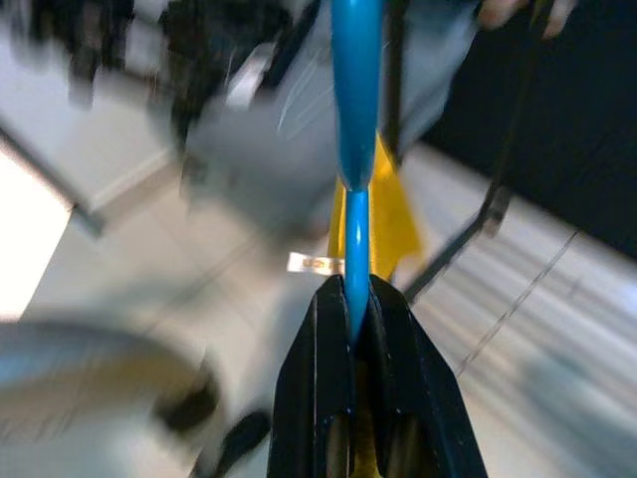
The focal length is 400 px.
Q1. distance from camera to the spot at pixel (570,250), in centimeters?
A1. 83.6

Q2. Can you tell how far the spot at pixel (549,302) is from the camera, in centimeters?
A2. 79.6

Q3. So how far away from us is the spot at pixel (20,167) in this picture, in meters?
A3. 1.052

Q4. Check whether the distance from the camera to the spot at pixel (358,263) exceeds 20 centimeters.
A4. No

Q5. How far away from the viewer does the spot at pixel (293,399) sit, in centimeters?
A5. 6.8

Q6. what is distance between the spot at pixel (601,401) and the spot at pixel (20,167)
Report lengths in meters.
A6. 1.415

